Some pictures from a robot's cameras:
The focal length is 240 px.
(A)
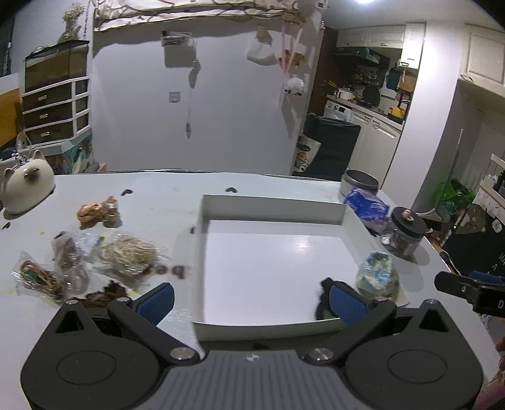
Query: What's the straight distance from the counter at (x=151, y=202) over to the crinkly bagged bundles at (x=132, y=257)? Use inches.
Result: About 7.9 inches, straight-line.
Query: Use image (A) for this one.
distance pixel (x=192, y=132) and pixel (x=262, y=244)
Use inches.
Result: About 36.0 inches apart.
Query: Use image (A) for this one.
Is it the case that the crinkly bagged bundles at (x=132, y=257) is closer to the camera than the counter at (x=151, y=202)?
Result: Yes.
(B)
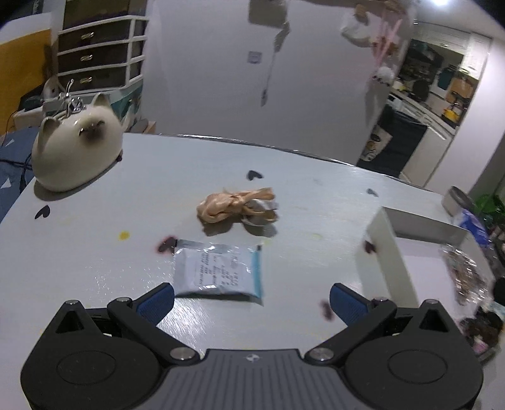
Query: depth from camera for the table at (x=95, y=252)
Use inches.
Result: Somewhere near 9.2 inches.
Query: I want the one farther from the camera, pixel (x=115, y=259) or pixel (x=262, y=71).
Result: I'd go with pixel (x=262, y=71).
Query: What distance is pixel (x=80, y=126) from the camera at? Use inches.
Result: It's 9.9 inches away.
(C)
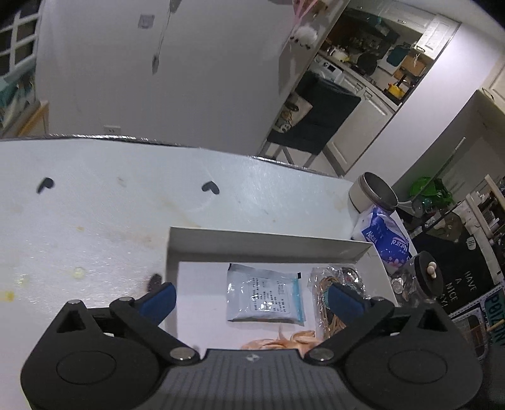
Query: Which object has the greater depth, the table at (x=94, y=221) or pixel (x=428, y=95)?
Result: The more distant is pixel (x=428, y=95).
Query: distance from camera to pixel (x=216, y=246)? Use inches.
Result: It's 10.6 inches away.
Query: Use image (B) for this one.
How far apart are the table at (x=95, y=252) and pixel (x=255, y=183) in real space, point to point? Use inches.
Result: approx 10.4 inches
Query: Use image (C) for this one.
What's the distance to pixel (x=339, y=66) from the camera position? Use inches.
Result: Its depth is about 77.2 inches.
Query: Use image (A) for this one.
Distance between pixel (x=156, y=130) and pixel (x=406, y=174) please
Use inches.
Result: 71.3 inches
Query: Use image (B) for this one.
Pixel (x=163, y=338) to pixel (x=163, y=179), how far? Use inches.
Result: They're about 12.5 inches apart.
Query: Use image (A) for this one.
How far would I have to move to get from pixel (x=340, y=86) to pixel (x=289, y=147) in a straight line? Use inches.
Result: It's about 95.2 inches.
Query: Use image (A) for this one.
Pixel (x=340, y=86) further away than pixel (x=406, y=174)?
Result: Yes.
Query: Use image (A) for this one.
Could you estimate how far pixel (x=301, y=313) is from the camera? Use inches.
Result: Approximately 12.6 inches.
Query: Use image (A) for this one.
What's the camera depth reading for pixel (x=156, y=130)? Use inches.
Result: It's 42.0 inches away.
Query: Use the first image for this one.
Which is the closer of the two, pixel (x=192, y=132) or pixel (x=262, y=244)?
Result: It looks like pixel (x=262, y=244) is nearer.
